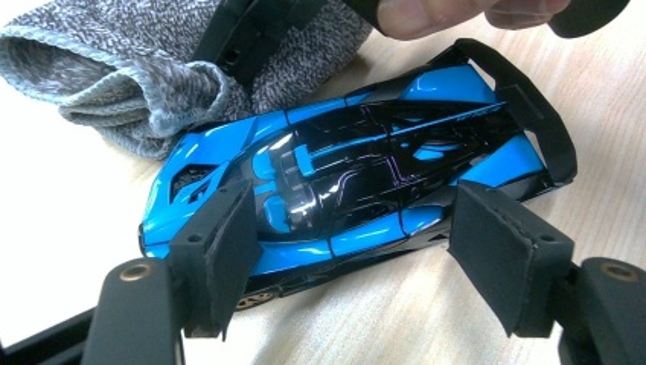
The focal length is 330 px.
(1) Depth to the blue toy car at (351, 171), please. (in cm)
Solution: 11.2 cm
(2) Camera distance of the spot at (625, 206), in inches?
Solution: 5.3 in
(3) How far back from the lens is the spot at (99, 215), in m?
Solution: 0.138 m
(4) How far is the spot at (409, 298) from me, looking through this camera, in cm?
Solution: 12.0 cm
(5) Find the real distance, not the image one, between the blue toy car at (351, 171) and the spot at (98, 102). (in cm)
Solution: 9.7 cm
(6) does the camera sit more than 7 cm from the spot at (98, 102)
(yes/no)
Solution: yes
